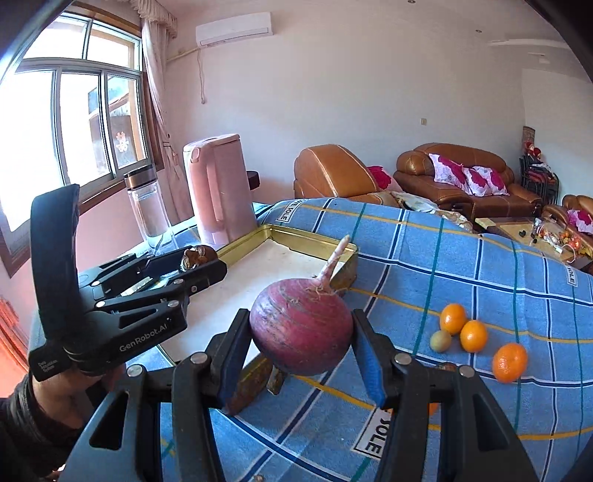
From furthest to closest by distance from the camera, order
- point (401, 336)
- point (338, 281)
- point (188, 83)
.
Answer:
point (188, 83) → point (338, 281) → point (401, 336)

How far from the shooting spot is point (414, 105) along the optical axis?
2.035m

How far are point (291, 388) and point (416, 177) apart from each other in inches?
96.19

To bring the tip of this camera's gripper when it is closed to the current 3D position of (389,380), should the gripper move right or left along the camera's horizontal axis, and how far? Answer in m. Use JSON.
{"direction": "right", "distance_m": 0.030}

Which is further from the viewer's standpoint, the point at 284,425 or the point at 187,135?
the point at 187,135

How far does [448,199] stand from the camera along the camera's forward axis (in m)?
1.665

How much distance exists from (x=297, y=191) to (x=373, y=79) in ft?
5.312

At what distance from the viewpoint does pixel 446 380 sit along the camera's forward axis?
0.061 meters

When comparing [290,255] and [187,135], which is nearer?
[290,255]

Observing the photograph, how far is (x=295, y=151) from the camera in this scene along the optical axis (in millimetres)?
2308

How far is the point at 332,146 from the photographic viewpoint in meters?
1.423

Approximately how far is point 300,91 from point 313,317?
2565 mm

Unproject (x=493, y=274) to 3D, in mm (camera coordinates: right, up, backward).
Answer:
(311, -31, -265)

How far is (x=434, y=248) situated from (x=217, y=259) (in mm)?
333

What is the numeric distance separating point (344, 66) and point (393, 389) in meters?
2.768

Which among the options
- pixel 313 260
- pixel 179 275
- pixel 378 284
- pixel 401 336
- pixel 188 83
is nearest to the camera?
pixel 179 275

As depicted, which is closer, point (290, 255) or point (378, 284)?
point (378, 284)

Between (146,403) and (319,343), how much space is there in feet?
0.234

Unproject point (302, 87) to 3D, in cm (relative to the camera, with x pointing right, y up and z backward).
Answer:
(4.2, 177.6, -193.5)

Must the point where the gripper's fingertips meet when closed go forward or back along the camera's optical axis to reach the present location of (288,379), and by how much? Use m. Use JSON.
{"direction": "forward", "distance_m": 0.087}

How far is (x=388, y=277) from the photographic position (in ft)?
1.123

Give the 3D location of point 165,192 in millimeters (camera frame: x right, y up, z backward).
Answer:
(-1353, 633, -1961)

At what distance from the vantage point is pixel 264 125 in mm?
2134

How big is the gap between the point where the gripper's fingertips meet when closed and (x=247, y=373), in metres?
0.098

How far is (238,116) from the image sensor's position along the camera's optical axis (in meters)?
2.047

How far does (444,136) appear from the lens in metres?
2.212

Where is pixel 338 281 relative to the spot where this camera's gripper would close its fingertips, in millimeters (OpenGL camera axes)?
(50, 3, -163)
